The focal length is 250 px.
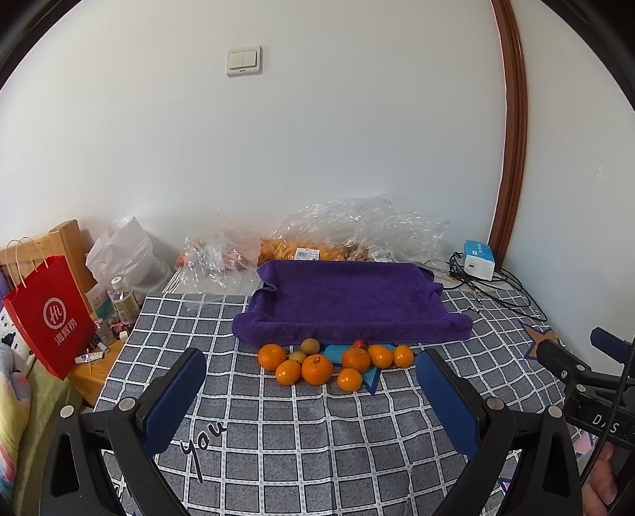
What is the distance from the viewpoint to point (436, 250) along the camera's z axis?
0.62 meters

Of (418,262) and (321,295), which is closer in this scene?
(321,295)

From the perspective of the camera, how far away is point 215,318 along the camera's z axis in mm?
406

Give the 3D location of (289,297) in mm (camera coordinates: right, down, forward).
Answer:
(-53, 76, 470)

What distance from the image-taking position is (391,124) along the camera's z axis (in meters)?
0.57

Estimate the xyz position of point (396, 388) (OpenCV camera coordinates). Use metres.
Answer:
(0.108, 0.175, 0.295)

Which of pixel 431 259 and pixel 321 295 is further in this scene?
pixel 431 259

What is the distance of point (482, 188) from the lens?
64.6 cm

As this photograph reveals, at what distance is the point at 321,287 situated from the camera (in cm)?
50.8

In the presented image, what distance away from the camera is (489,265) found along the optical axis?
552mm

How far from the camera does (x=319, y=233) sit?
625mm

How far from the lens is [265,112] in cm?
53.9

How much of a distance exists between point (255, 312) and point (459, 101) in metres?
0.75

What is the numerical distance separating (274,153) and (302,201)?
0.484ft

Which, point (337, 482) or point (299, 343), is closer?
point (337, 482)

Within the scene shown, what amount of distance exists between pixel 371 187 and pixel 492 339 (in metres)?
0.47

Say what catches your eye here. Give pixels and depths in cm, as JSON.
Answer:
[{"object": "oranges", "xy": [316, 368], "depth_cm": 29.5}, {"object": "checked tablecloth", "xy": [316, 444], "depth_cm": 22.1}, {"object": "purple cloth tray", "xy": [348, 298], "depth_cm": 47.6}]

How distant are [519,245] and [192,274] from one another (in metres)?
0.91
